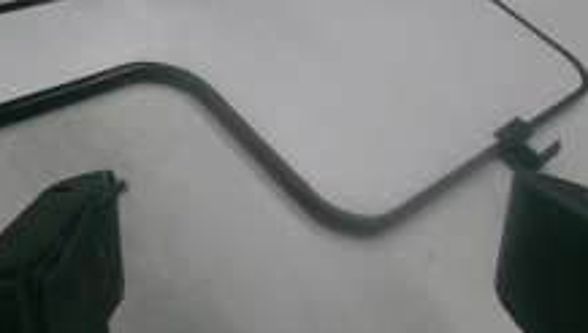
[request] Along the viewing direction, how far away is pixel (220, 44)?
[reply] ~19.4 centimeters
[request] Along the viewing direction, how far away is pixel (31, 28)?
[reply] ~17.2 centimeters
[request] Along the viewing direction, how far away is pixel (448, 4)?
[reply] ~25.7 centimeters
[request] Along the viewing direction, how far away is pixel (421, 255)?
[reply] ~16.5 centimeters
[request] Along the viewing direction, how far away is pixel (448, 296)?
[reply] ~15.9 centimeters
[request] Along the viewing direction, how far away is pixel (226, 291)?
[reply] ~13.9 centimeters
